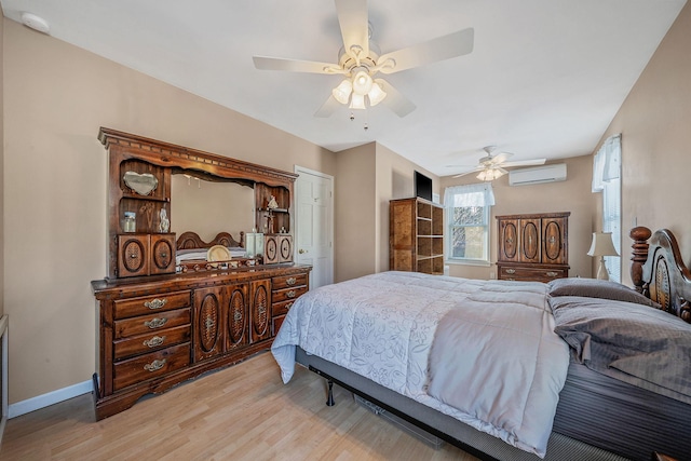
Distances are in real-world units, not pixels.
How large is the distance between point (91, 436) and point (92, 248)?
52.5 inches

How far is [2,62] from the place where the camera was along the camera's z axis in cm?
173

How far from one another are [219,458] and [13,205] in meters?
2.21

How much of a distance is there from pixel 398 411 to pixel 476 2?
2507 millimetres

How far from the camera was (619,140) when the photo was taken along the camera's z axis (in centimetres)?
265

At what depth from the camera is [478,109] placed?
2799 mm

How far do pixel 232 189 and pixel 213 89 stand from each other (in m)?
1.02

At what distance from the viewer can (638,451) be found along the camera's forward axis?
3.23ft

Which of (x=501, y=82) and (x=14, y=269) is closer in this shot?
(x=14, y=269)

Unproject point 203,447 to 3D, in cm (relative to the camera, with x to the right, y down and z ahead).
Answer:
(-86, 131, 152)

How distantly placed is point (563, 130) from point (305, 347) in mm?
4123

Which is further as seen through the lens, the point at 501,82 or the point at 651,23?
the point at 501,82

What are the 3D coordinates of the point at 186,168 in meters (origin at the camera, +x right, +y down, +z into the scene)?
(-1.55, -0.60, 2.45)

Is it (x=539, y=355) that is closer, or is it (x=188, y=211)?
(x=539, y=355)

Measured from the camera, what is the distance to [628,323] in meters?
1.05

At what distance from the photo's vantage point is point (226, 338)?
236 centimetres

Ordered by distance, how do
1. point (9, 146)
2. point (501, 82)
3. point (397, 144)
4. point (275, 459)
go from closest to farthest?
point (275, 459) → point (9, 146) → point (501, 82) → point (397, 144)

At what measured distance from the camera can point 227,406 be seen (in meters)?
1.88

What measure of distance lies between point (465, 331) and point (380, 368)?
0.55 metres

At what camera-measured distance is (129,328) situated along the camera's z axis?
5.97ft

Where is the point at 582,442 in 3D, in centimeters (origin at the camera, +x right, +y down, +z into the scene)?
(100, 89, 106)

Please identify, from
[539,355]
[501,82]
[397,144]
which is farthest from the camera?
[397,144]

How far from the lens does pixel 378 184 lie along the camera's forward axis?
3.91 meters
